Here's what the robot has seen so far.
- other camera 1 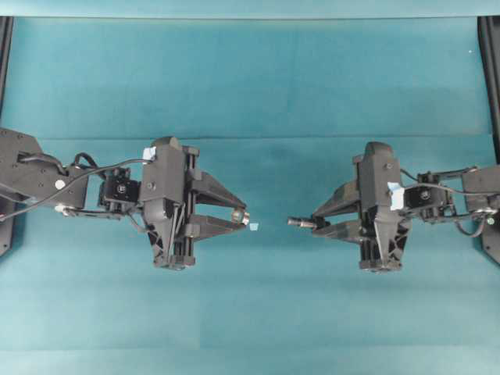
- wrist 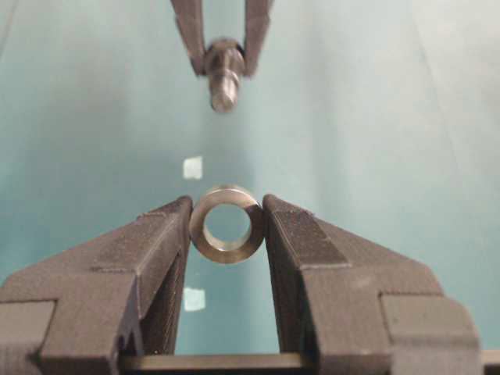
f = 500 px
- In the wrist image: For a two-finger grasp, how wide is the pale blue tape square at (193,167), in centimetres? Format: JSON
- {"value_cm": 1.2}
